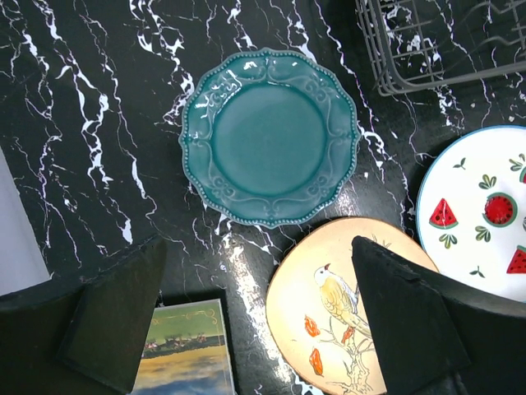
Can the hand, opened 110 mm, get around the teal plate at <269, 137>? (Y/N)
N.
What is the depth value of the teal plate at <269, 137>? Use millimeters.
382
